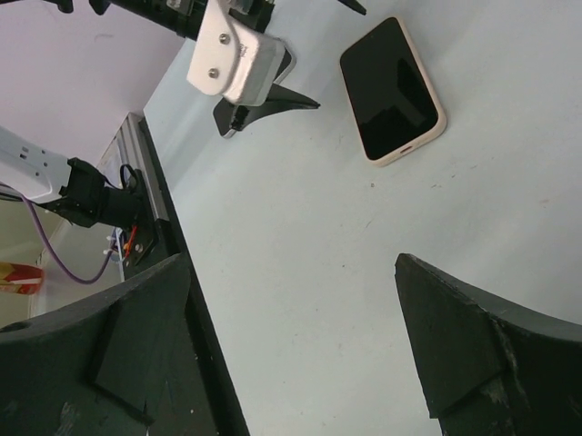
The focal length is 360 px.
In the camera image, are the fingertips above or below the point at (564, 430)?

Above.

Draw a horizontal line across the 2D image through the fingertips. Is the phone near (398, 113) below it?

No.

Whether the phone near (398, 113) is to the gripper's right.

Yes.

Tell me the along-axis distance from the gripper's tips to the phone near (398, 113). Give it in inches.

Around 7.6 inches.

